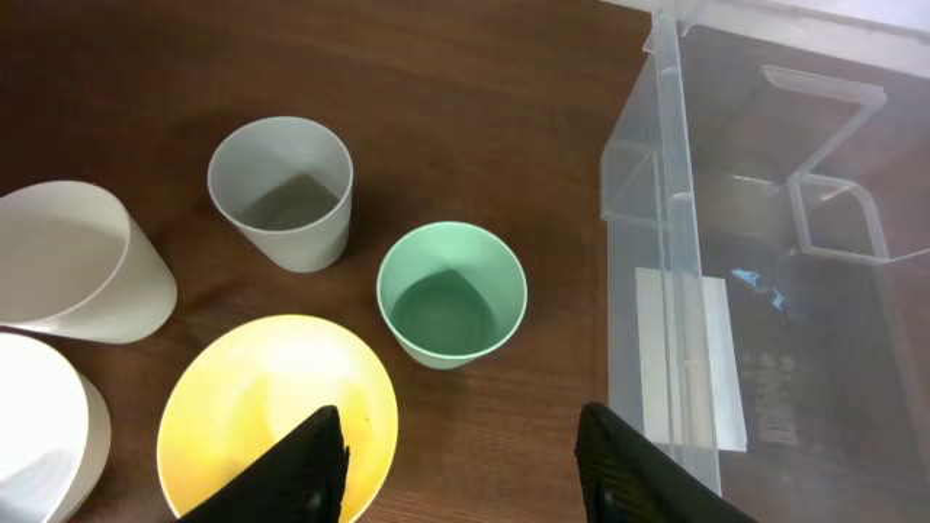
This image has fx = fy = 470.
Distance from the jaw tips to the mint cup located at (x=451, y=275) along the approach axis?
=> 8.2 in
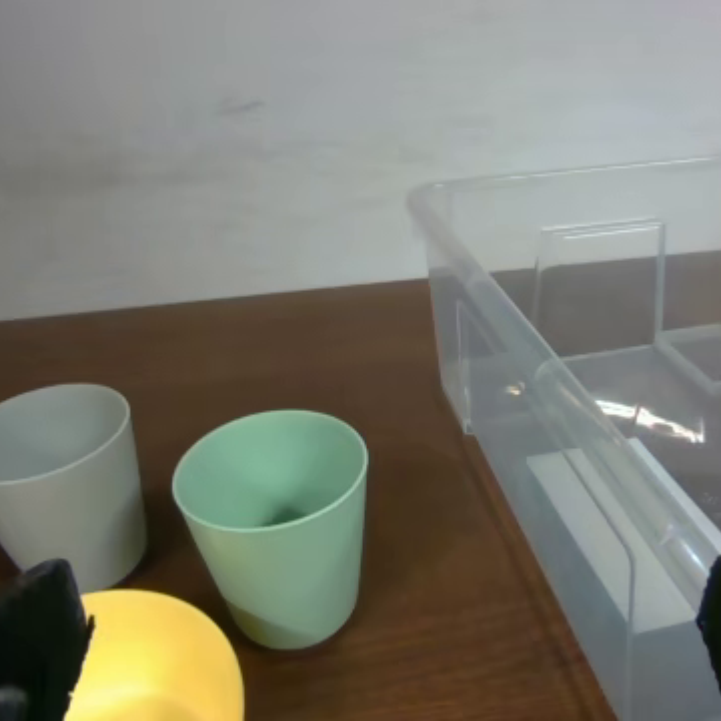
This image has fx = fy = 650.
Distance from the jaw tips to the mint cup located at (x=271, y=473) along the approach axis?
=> 7.2 in
